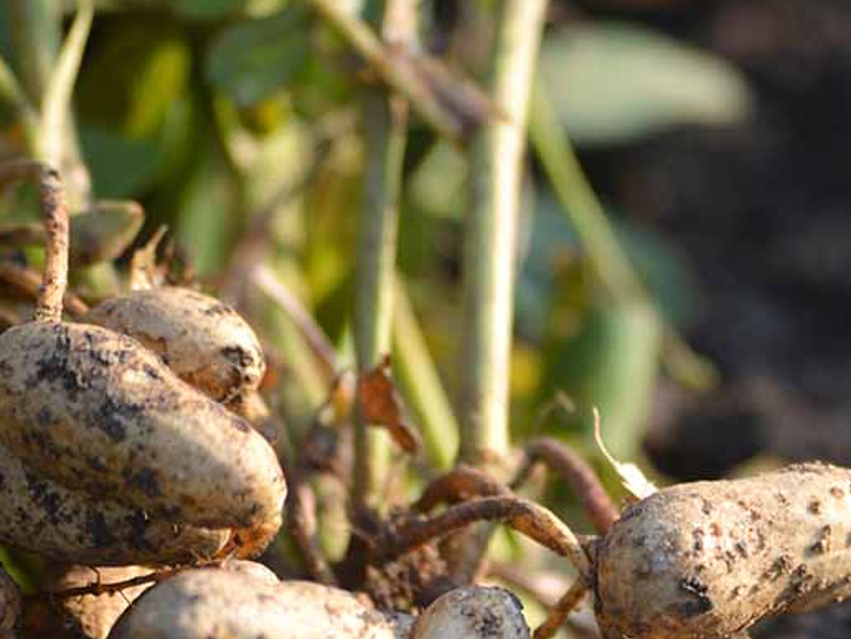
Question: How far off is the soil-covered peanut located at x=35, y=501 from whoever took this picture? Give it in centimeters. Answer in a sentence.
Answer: Relative to the camera, the soil-covered peanut located at x=35, y=501 sits at a depth of 32.8 cm.

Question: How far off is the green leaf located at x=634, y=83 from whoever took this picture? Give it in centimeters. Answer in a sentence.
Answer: Relative to the camera, the green leaf located at x=634, y=83 sits at a depth of 57.3 cm.

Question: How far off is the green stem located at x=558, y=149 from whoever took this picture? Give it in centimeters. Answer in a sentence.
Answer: Relative to the camera, the green stem located at x=558, y=149 sits at a depth of 49.9 cm.

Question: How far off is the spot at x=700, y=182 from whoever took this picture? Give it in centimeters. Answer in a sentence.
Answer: Relative to the camera, the spot at x=700, y=182 sits at a depth of 63.6 cm.

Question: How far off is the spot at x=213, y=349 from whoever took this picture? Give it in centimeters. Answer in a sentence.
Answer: Relative to the camera, the spot at x=213, y=349 sits at a depth of 33.8 cm.

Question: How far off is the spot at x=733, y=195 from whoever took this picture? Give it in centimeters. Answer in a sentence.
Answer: Relative to the camera, the spot at x=733, y=195 sits at a depth of 63.5 cm.

